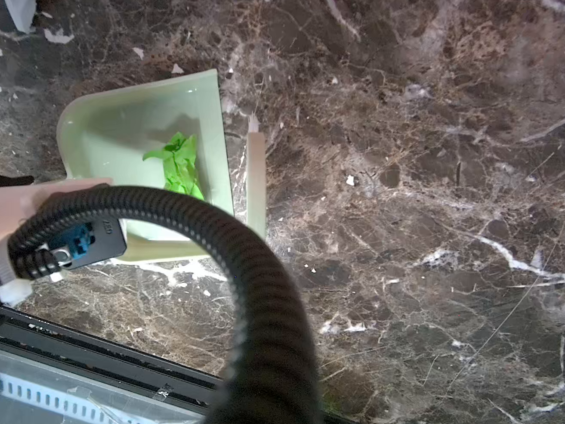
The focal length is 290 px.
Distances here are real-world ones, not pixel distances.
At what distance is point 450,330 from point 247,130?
251 millimetres

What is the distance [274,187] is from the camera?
23.6cm

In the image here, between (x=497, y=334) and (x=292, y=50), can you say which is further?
(x=497, y=334)

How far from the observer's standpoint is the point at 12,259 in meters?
0.10

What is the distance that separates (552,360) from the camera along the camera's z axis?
0.967 feet

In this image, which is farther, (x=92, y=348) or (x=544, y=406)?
(x=544, y=406)

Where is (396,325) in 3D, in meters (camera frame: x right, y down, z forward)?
(0.105, 0.101, 0.279)

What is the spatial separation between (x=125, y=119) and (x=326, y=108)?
0.496 ft

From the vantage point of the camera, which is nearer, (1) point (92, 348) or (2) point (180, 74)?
(2) point (180, 74)

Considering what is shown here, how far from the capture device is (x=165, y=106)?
214mm

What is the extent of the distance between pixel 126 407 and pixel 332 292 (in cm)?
26.9

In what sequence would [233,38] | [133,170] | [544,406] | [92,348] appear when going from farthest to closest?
1. [544,406]
2. [92,348]
3. [133,170]
4. [233,38]

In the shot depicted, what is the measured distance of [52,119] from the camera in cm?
21.3

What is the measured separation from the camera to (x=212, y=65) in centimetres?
20.8

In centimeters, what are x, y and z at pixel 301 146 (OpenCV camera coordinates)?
(1.3, -4.5, 22.7)

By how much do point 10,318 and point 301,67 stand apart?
36.0cm

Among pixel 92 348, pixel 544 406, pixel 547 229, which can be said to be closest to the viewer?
pixel 547 229

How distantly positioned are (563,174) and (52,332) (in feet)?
1.56

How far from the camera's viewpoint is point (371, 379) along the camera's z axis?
29.8cm

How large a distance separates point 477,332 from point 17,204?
0.36 meters

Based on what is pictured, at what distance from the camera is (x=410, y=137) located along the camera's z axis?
0.747 feet

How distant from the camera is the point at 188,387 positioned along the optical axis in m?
0.30

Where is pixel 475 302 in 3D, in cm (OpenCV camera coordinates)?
(16.9, 7.6, 27.3)
